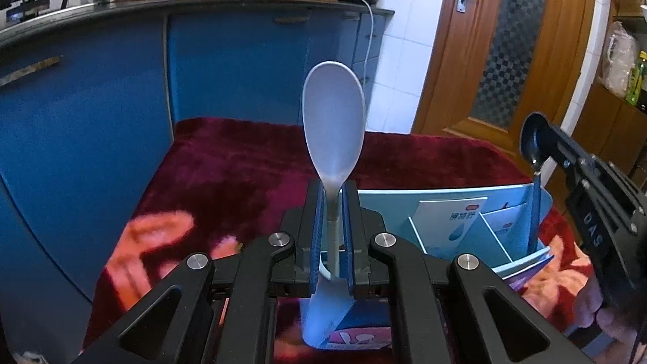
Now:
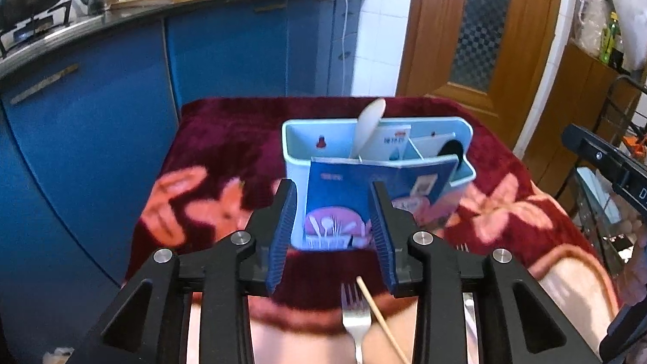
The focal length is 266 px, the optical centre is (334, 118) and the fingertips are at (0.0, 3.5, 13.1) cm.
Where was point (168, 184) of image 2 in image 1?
[142, 230]
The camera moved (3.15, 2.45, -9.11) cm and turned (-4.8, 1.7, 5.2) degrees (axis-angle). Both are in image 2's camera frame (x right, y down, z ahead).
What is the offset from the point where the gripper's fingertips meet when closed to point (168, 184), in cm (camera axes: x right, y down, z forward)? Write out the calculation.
In image 1: (142, 230)
Lens distortion: too large to triangulate
Depth by eye ≈ 28.5 cm
Right of the camera ≈ -21.3 cm
Down from the camera ≈ 8.4 cm
From the fingertips = (right, down, depth) - fingertips = (-21.3, 8.4, 28.5) - (0.0, 3.5, 13.1) = (-21.3, 4.9, 15.4) cm
Would the fingertips close on that exact spot? no
